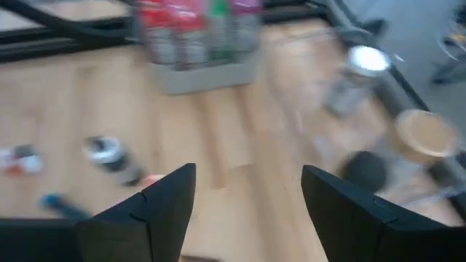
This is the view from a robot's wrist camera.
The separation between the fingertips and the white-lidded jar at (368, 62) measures 283 millimetres.
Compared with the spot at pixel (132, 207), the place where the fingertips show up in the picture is higher.
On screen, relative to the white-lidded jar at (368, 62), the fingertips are lower.
